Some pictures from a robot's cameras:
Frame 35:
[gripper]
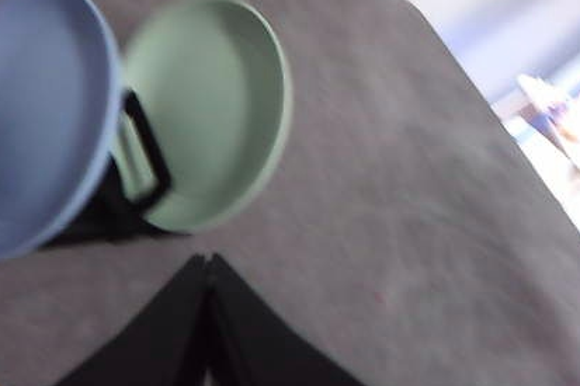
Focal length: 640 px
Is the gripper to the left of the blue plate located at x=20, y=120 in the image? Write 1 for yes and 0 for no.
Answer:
0
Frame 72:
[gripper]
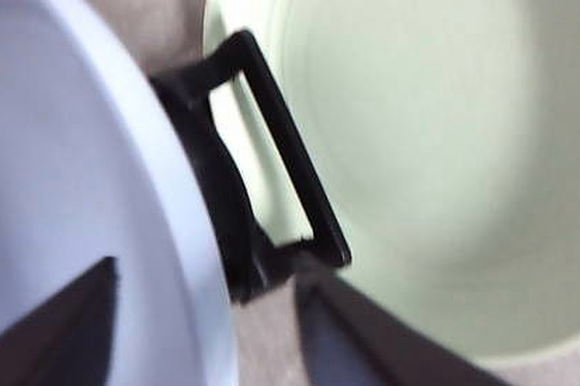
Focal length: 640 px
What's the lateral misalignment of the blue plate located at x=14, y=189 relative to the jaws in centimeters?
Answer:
Left 6.5 cm.
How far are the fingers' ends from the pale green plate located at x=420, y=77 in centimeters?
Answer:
15.6 cm.
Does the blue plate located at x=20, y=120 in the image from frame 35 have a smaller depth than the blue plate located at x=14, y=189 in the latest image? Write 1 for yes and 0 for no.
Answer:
0
